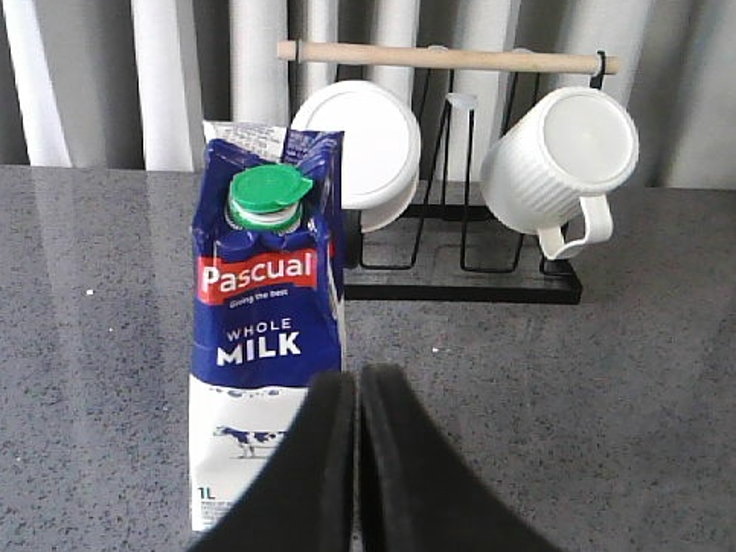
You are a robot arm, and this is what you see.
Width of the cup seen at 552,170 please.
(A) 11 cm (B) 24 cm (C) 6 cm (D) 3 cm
A
